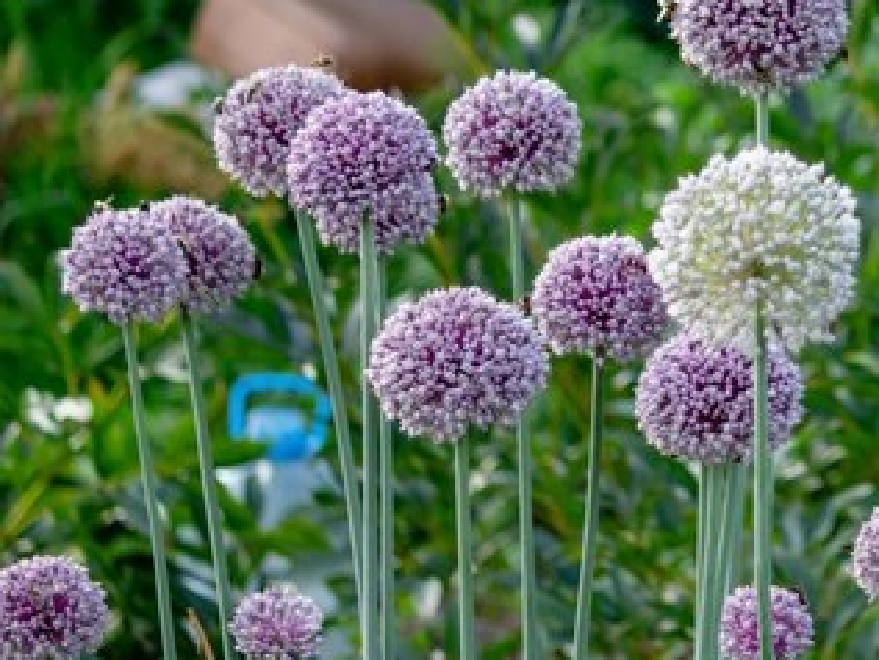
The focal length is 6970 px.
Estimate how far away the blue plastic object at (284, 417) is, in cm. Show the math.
Edges: (226, 417), (329, 417)
Actual size ≈ 5.4 cm
Size in the image = 329 − 226 = 103 px
Depth = focal length × actual size / size in the image = 6970 × 5.4 / 103 = 365.4 cm
